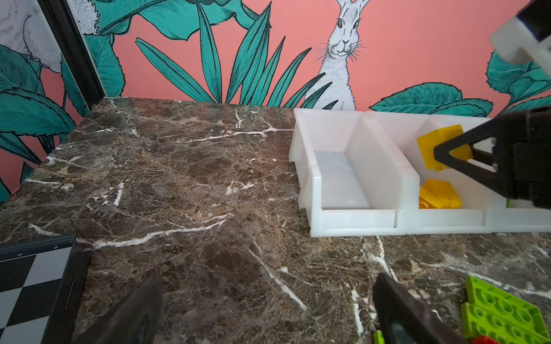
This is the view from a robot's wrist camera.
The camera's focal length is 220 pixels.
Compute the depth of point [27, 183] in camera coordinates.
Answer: 28.3 centimeters
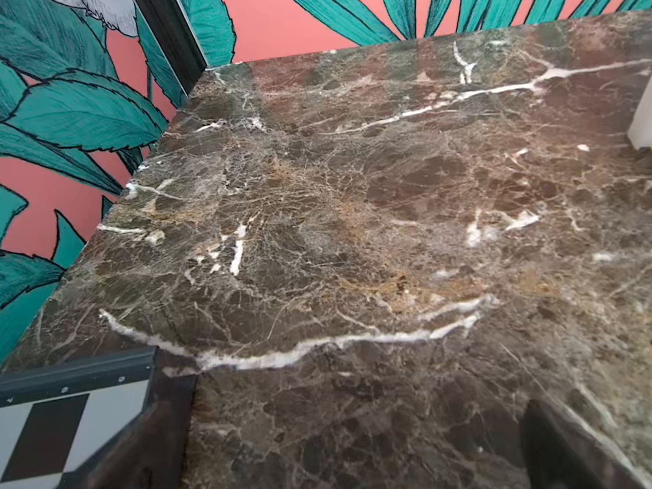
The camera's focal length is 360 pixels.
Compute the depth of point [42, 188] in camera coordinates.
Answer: 30.3 centimeters
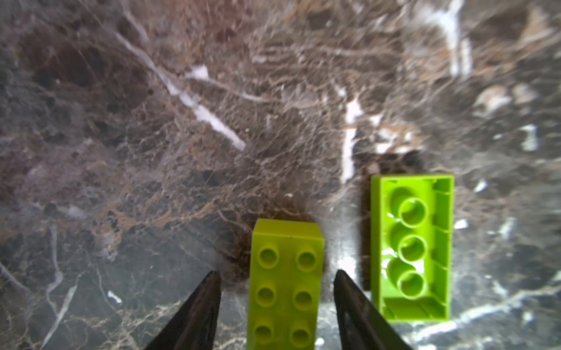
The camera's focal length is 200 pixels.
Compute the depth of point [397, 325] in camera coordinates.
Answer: 10.6 centimeters
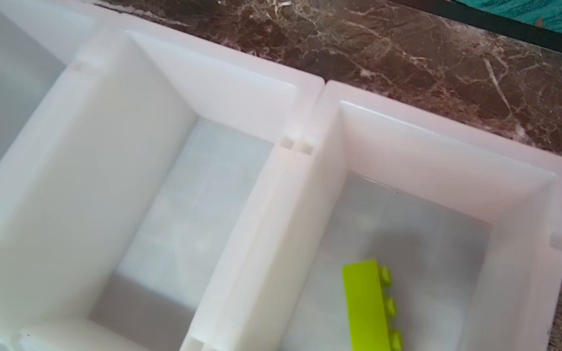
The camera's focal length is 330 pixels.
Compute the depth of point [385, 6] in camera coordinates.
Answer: 26.9 centimeters
